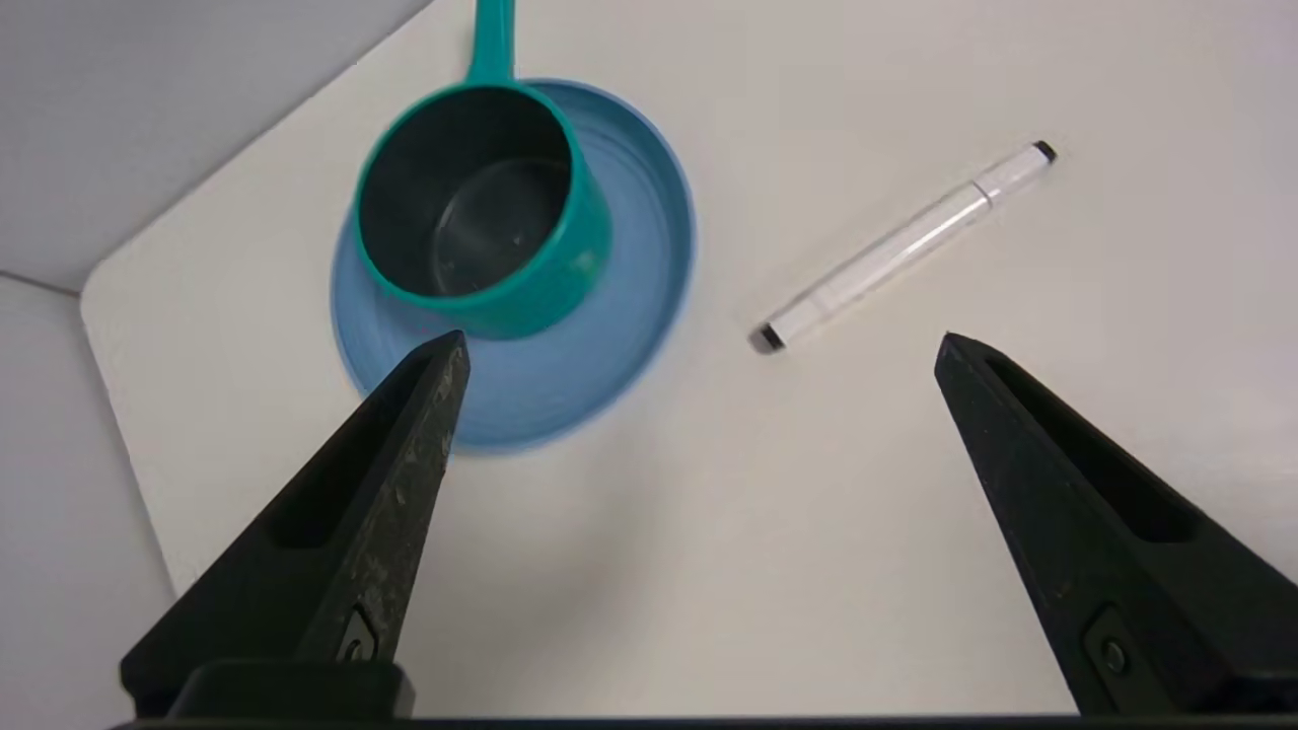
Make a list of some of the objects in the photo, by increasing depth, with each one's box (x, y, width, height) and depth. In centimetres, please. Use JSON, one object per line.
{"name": "white marker", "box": [751, 141, 306, 212], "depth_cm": 29.7}
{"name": "blue plate", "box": [332, 80, 363, 372], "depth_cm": 33.5}
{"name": "teal pot", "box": [354, 0, 257, 339], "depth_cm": 36.4}

